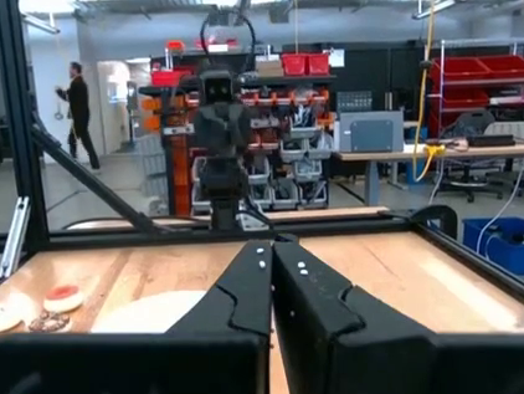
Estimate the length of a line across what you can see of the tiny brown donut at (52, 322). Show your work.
Physical size ≈ 5.1 cm
Opposite edges: (32, 321), (70, 321)
Size in pixels = 70 − 32 = 38 px
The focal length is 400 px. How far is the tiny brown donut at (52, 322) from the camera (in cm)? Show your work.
Distance = focal length × physical size ÷ size in pixels = 400 × 5.1 ÷ 38 = 53.7 cm
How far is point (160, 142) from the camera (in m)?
2.596
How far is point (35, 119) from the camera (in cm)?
72.8
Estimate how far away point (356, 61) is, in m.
3.942
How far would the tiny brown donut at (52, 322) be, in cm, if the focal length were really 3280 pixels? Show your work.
Distance = focal length × physical size ÷ size in pixels = 3280 × 5.1 ÷ 38 = 440.2 cm
